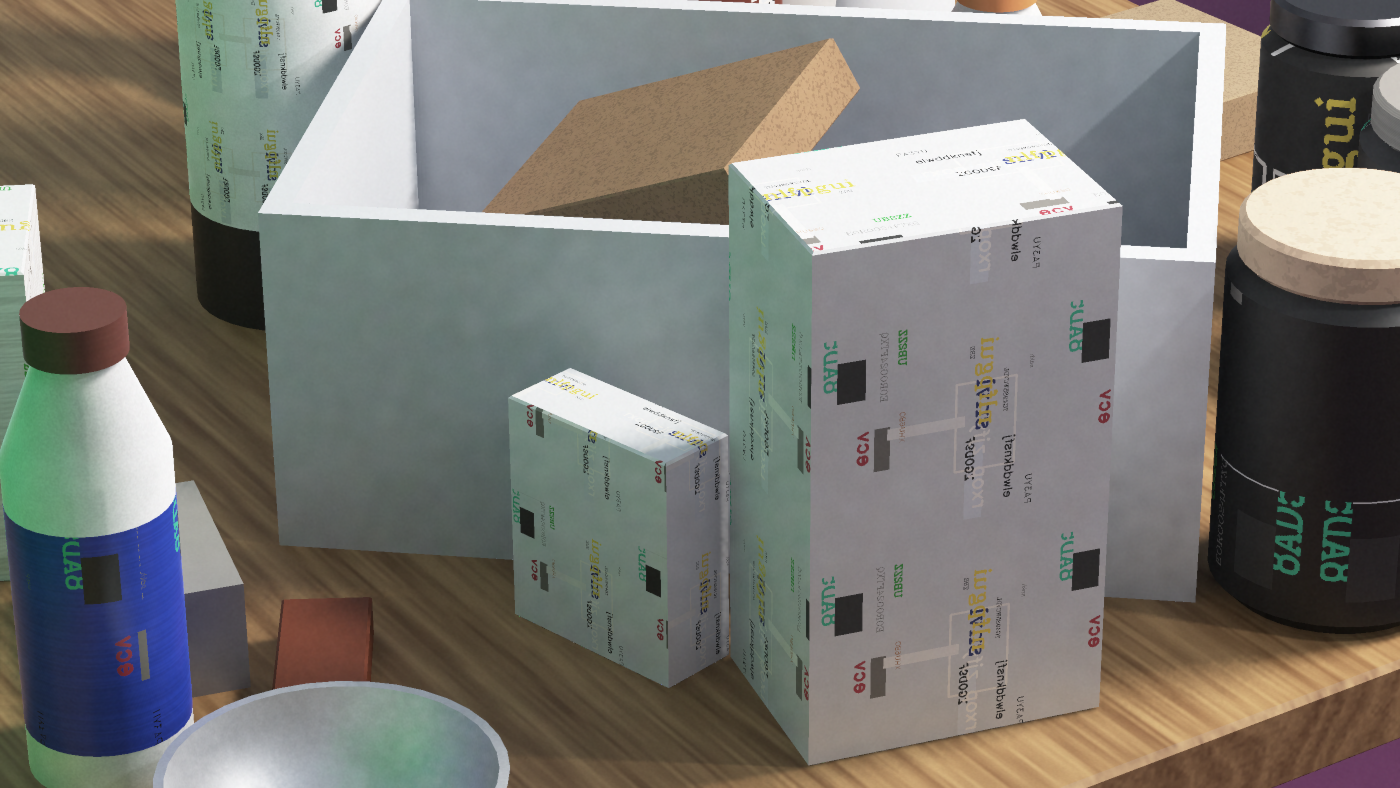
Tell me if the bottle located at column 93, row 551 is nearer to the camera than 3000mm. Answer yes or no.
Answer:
Yes.
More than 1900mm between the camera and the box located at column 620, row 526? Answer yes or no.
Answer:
No.
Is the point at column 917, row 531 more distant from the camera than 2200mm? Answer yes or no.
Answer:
No.
